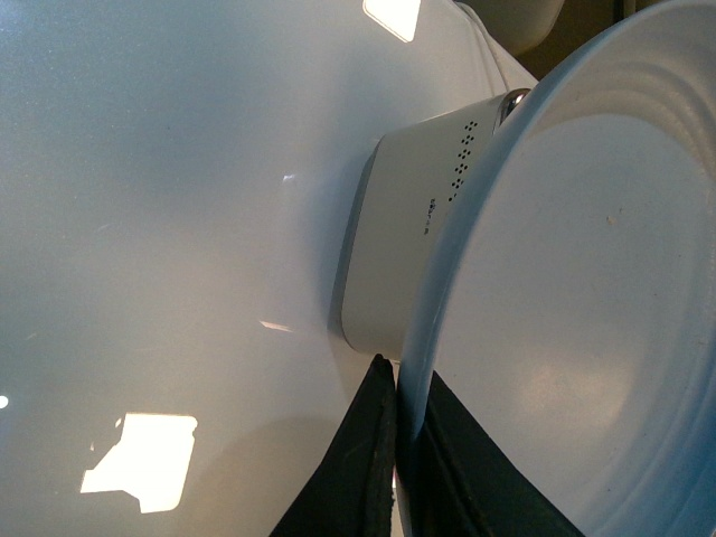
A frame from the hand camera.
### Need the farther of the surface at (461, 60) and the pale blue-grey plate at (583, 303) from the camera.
The farther one is the surface at (461, 60).

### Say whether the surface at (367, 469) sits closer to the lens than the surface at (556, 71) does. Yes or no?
yes

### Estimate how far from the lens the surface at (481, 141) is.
Looks like 350 mm.

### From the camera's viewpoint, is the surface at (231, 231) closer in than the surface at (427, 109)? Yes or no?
yes

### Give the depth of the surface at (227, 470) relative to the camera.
392 mm, roughly.

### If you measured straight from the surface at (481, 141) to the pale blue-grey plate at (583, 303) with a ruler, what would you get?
approx 235 mm

